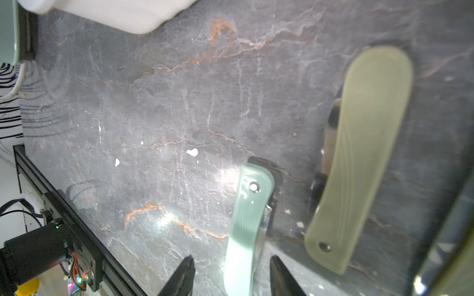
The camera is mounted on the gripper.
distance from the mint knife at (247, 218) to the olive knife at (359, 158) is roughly 69 mm
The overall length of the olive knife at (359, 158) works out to 104 mm.
